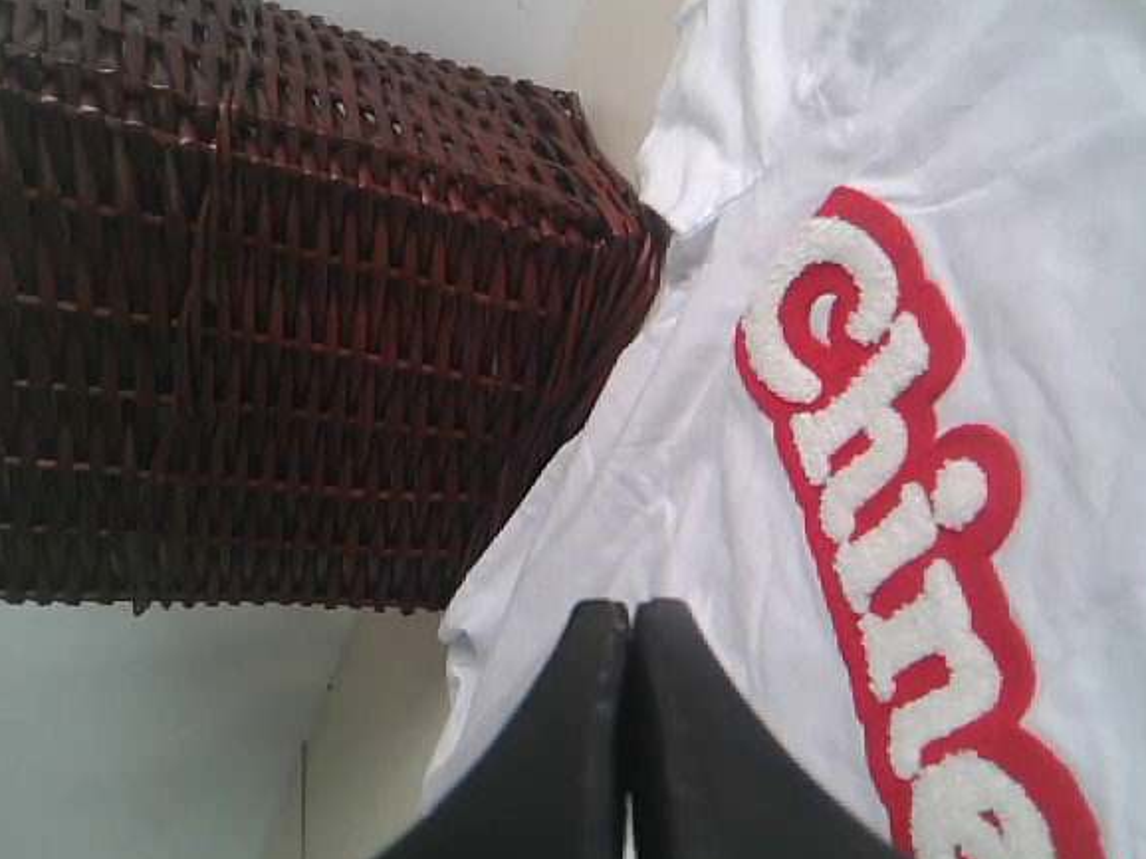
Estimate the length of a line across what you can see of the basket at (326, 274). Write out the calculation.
Actual size ≈ 32.1 cm
Opposite edges: (326, 605), (330, 26)
Apparent size = √((330 − 326)² + (605 − 26)²) = 579 px
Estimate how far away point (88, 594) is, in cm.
49.2
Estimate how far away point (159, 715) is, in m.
0.808
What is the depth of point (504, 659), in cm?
49.9
